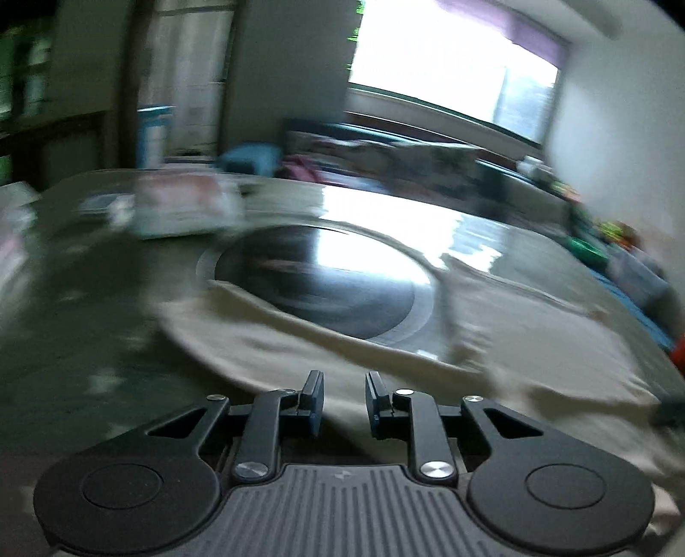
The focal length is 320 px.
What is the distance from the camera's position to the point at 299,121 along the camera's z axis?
1782 mm

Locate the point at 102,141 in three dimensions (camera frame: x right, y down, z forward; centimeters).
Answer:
(-182.5, -120.1, 163.3)

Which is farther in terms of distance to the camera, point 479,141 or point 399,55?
point 479,141

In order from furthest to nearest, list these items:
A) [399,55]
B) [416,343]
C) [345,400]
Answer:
[399,55], [416,343], [345,400]

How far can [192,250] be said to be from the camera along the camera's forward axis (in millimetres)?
330

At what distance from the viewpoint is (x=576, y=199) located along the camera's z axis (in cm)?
212.7

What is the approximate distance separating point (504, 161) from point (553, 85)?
1337mm

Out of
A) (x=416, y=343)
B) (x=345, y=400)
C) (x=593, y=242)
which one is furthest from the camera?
(x=593, y=242)

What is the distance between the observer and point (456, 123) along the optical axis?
246.1cm

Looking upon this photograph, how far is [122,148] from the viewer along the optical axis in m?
1.764

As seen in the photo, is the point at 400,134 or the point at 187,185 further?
the point at 400,134

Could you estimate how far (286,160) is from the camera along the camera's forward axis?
1.594 meters

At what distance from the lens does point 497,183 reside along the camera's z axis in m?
2.031

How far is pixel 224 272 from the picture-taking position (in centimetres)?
31.0

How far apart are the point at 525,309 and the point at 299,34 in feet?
6.984

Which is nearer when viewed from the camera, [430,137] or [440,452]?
[440,452]

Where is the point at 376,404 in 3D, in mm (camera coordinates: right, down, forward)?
(11, 37, 110)

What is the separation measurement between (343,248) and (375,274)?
66 millimetres

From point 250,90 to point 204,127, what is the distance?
101.07 inches

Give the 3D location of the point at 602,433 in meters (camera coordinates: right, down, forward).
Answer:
(0.229, 0.118, 0.194)

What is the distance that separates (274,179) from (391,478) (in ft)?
2.093

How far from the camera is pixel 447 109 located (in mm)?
2492

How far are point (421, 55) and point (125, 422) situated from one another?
10.446 feet
